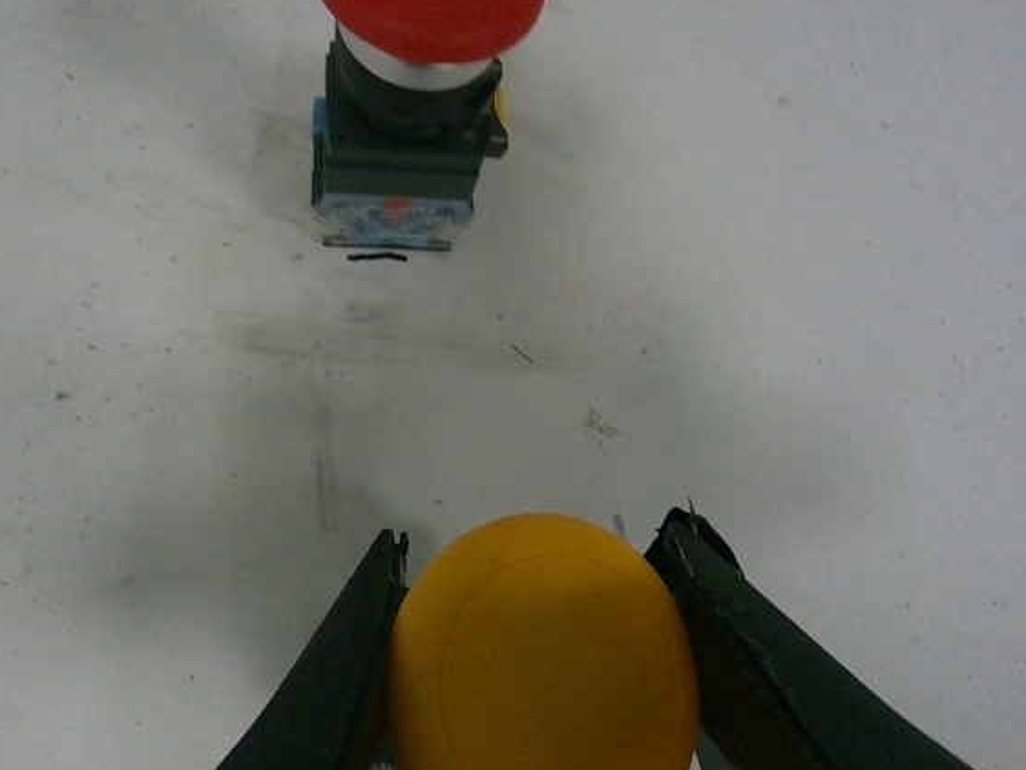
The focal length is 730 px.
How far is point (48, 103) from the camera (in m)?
0.178
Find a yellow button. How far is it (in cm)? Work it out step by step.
Position in the image: (544, 686)
Edge pixels: (391, 660), (690, 660)
Size in the image = 690 − 391 = 299 px
Actual size ≈ 3.4 cm
Depth = focal length × actual size / size in the image = 730 × 3.4 / 299 = 8.3 cm
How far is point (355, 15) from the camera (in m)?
0.112
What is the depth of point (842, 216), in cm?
21.0
